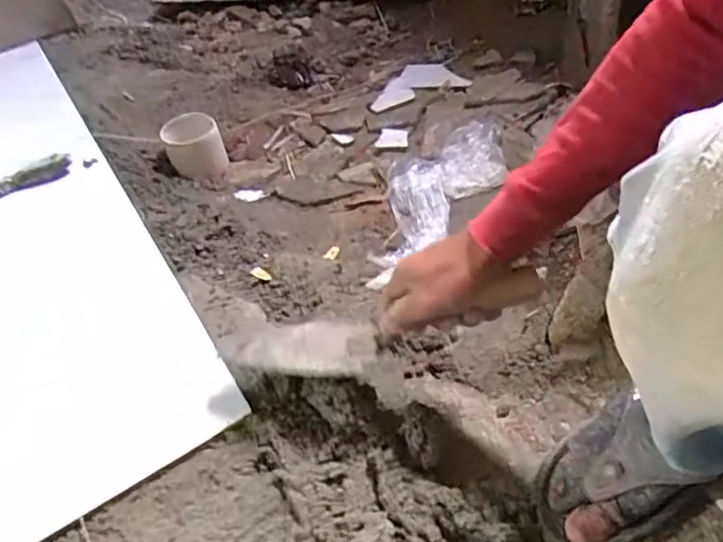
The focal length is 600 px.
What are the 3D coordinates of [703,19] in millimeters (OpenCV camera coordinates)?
(212, -156, 359)

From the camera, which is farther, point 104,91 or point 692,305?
point 104,91

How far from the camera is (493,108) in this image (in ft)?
3.422

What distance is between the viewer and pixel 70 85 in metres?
1.246

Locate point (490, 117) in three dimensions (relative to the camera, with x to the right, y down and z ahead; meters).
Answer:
(0.225, -0.266, 1.027)

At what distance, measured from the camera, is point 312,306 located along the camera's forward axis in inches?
28.23

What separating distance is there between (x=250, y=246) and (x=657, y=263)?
68.4 centimetres

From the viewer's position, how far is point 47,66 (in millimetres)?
1258

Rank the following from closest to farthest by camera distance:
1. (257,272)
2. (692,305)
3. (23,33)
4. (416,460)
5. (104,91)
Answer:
1. (692,305)
2. (416,460)
3. (257,272)
4. (104,91)
5. (23,33)

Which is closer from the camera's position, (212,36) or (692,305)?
(692,305)

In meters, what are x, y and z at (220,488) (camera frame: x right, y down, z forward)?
(-0.125, 0.194, 0.545)

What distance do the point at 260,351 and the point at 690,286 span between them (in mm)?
449

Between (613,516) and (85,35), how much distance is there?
148.4cm

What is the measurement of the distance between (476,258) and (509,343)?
0.688ft

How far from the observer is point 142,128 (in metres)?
1.159

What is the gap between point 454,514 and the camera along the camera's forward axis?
19.71 inches

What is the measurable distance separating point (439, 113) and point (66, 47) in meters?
0.885

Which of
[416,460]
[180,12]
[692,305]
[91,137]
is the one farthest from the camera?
[180,12]

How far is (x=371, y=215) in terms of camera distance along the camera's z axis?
0.942m

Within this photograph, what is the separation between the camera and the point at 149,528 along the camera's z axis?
529 mm

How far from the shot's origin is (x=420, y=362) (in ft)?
2.096

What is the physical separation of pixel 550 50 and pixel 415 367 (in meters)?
0.851

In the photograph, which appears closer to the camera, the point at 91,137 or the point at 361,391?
the point at 361,391
